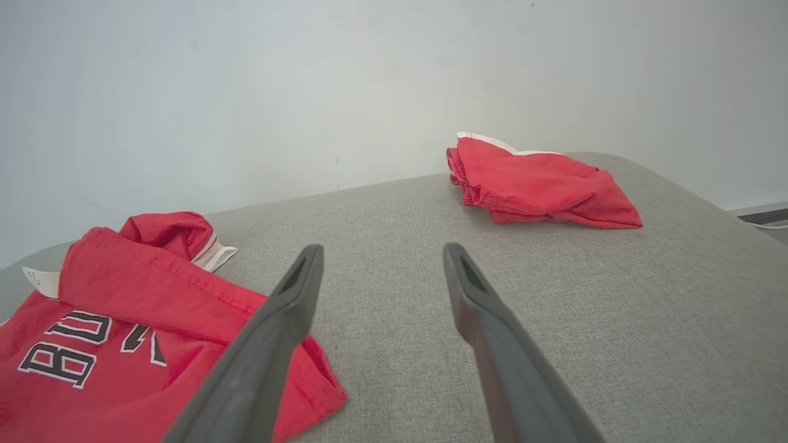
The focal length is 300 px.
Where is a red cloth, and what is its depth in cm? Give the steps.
Location: (532, 188)
Opposite edges: (452, 174), (634, 208)
Size in the image = √((634 − 452)² + (208 − 174)²) = 185 px
Real size ≈ 16.8 cm
Distance = focal length × real size ÷ size in the image = 300 × 16.8 ÷ 185 = 27.2 cm
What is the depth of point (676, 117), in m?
0.534
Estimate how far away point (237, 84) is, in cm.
50.9
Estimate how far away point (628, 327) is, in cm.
19.0
